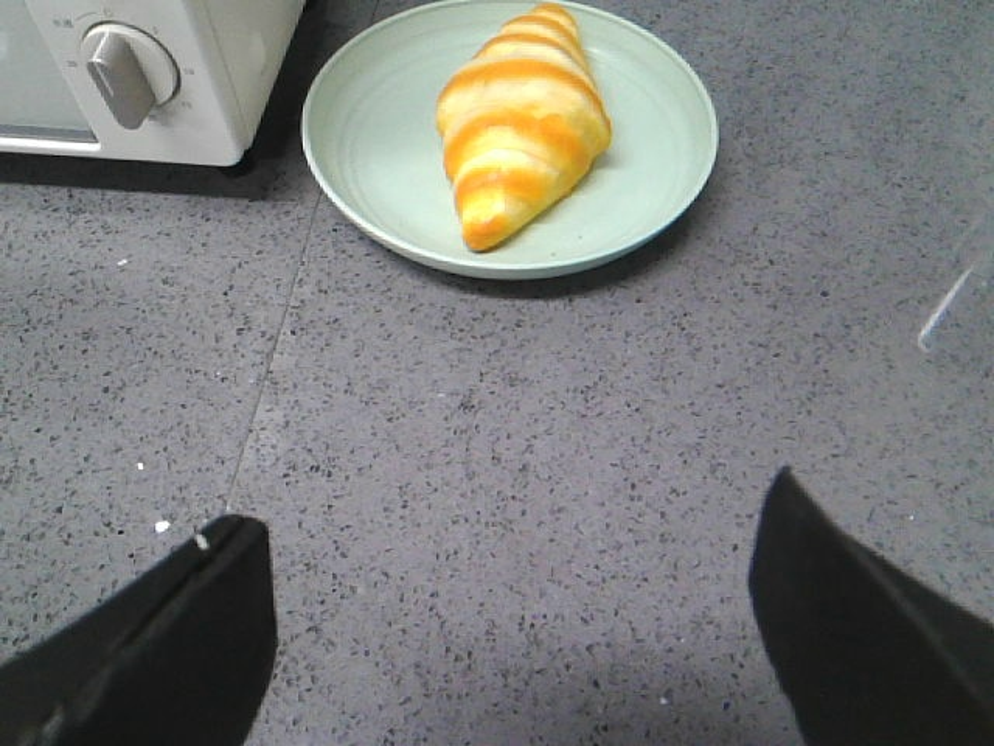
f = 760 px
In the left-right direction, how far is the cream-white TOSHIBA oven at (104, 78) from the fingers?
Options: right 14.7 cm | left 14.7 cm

left 14.7 cm

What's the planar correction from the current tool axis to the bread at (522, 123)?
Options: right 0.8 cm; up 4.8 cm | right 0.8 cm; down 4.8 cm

right 0.8 cm; up 4.8 cm

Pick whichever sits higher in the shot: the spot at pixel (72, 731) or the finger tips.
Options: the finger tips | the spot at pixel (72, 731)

the finger tips

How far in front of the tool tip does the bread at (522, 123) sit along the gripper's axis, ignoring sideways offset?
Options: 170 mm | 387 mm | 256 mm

256 mm

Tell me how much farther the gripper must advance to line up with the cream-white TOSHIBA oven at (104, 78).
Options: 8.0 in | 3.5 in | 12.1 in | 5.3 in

8.0 in

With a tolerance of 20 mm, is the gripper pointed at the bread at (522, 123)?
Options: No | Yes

No

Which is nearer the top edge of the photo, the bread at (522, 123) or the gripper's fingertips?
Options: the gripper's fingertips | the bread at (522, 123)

the bread at (522, 123)

